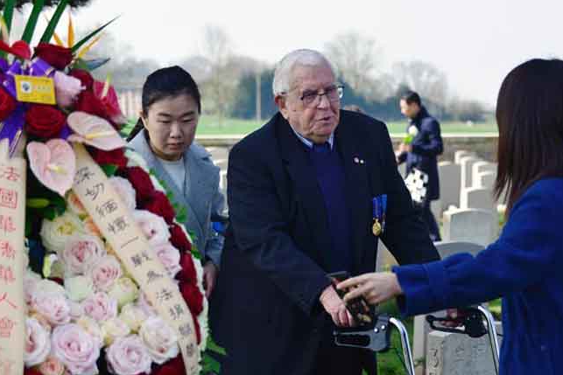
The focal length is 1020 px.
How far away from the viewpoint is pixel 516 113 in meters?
3.14

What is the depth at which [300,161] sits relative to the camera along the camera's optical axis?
4113 mm

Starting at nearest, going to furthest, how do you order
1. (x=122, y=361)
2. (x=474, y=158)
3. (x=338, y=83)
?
1. (x=122, y=361)
2. (x=338, y=83)
3. (x=474, y=158)

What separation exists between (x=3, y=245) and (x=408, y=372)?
164cm

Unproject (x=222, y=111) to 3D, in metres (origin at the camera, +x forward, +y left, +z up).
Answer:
(55.41, 3.18, 4.13)

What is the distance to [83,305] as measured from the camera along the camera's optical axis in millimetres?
2918

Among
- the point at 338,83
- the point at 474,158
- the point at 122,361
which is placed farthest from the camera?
the point at 474,158

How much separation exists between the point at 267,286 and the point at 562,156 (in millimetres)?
1466

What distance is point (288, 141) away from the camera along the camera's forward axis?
415 centimetres

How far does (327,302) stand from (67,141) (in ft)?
3.88

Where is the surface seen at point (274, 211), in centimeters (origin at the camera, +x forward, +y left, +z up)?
(405, 3, -10)

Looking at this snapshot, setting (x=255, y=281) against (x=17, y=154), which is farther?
(x=255, y=281)

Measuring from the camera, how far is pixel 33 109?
2972mm

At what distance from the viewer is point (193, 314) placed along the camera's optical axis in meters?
3.14

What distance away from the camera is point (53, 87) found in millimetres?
3054

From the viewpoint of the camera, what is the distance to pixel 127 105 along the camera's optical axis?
1525 inches

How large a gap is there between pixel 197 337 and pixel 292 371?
3.31 ft

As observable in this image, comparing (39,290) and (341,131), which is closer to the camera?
(39,290)

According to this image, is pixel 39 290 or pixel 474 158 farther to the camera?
pixel 474 158

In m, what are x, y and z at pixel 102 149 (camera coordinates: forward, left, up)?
(3.10, 0.54, 0.12)

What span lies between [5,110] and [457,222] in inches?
264

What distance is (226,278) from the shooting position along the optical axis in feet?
14.1

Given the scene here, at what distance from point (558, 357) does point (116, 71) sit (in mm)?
41123
